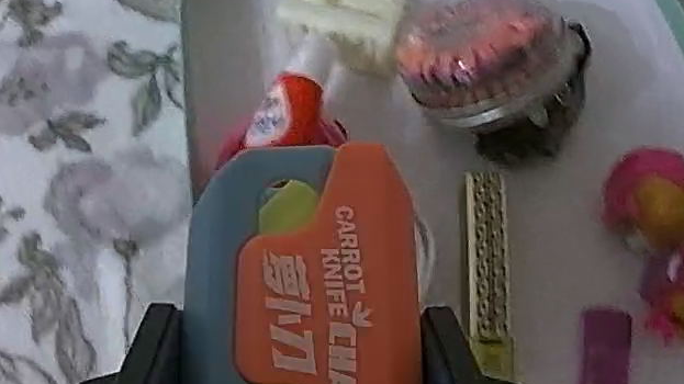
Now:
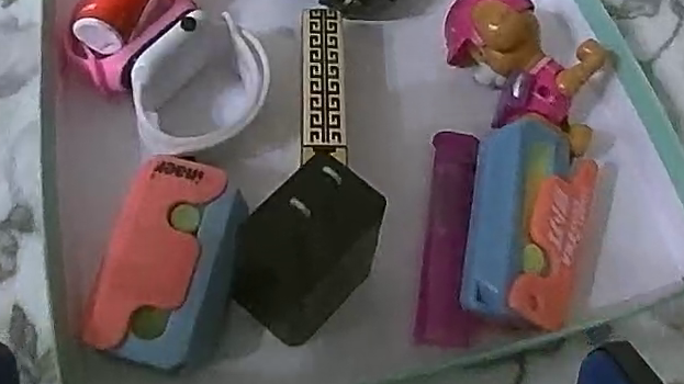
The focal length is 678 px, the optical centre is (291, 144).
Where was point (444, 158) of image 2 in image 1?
[598, 338]
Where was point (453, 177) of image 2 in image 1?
[607, 359]
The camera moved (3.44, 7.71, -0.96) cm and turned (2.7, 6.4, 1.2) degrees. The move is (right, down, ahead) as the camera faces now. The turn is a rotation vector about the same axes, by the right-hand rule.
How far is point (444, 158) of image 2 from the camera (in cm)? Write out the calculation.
In image 1: (598, 338)
Lens distortion: too large to triangulate
Depth: about 25.2 cm
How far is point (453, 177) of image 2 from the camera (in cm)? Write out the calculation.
In image 1: (607, 359)
Lens distortion: too large to triangulate
Depth: about 24.7 cm
